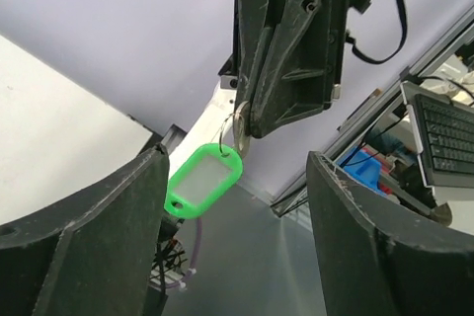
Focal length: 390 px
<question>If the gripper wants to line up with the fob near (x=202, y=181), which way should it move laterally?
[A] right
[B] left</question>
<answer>[B]</answer>
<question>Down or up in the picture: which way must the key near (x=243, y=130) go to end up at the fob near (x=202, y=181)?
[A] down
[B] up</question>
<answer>[A]</answer>
